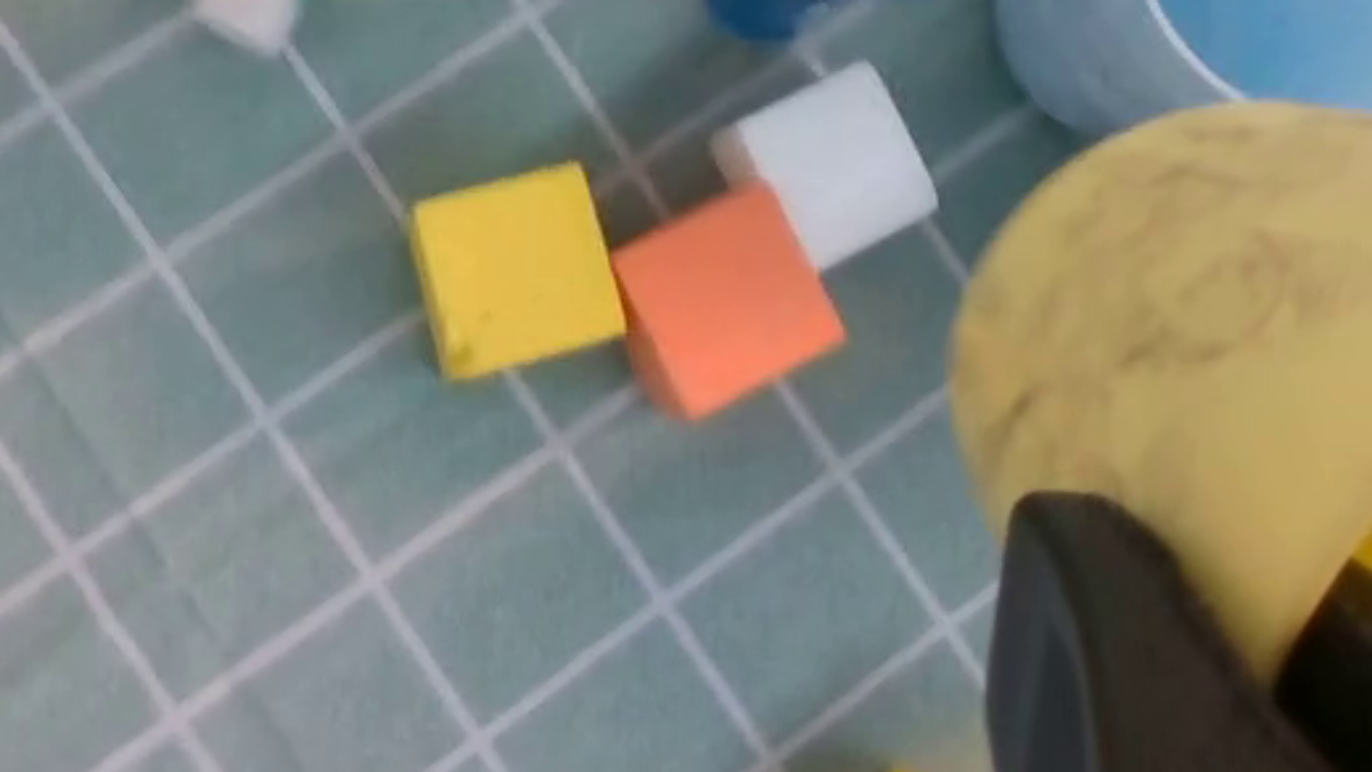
Question: Seen from the reverse side of a transparent slide of this photo, which side of the yellow block at (511, 252) is the orange block at (728, 305) on: right or left? Format: JSON
Answer: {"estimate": "left"}

Question: Suppose the robot picks up the orange block at (728, 305), then the yellow block at (511, 252). Which way does its hand move between the picks, right or left? Format: JSON
Answer: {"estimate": "left"}

